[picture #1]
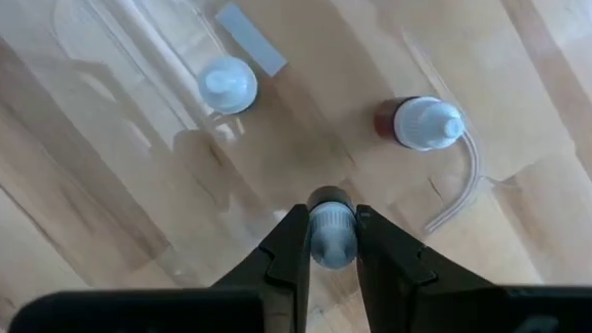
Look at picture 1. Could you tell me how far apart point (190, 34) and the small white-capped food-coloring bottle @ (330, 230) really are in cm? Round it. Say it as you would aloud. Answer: ten centimetres
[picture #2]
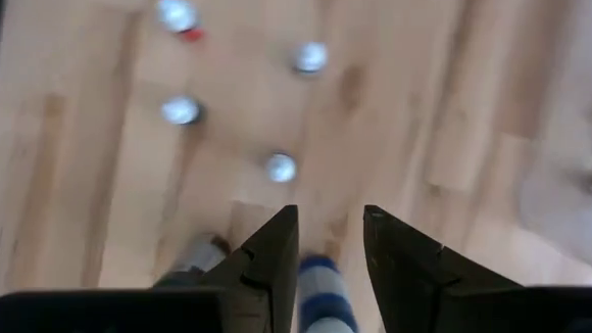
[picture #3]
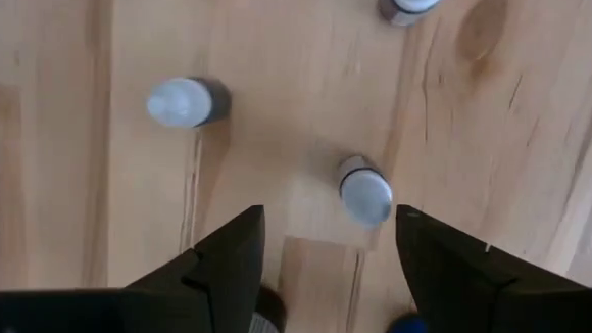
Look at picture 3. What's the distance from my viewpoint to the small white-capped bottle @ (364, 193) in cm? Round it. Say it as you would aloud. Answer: eleven centimetres
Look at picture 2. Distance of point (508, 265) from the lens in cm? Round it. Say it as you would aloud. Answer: twenty-six centimetres
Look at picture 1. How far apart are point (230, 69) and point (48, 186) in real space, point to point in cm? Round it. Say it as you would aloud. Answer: eleven centimetres
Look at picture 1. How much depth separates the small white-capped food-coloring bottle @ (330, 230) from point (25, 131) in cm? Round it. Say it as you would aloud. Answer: four centimetres
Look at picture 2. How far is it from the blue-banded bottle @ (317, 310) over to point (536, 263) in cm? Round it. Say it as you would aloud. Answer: nineteen centimetres
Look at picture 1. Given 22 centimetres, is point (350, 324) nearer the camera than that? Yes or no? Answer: yes
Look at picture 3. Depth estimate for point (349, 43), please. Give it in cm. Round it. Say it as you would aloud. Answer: fourteen centimetres
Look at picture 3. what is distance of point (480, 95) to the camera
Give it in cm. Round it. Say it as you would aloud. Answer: fourteen centimetres
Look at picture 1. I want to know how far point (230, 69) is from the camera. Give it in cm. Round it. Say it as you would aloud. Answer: ten centimetres
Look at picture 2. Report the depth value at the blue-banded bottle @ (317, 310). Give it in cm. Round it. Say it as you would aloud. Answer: eighteen centimetres
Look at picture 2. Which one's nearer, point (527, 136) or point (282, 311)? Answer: point (282, 311)
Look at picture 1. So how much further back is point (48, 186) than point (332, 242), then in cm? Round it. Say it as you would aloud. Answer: five centimetres
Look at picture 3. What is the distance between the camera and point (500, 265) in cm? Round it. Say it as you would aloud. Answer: seven centimetres
